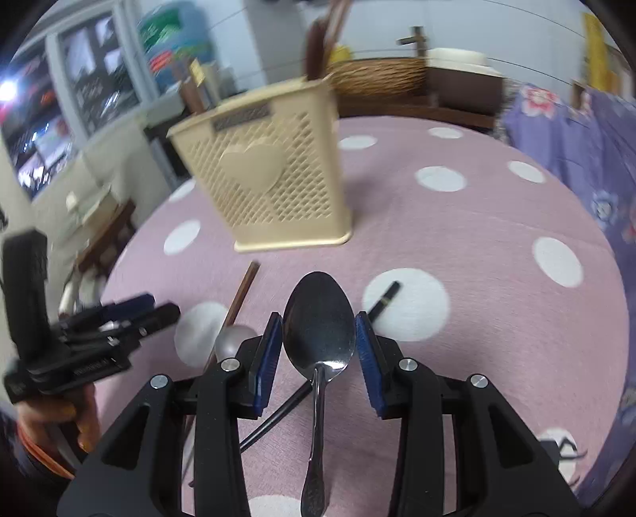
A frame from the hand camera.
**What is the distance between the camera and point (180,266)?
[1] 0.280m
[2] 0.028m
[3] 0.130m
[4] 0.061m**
[1]

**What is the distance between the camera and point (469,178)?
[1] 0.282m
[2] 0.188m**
[1]

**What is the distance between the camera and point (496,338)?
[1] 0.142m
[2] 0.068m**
[1]

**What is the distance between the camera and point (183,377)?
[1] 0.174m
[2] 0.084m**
[1]

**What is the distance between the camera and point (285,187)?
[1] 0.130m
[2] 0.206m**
[2]

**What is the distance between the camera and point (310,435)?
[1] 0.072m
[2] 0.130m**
[2]

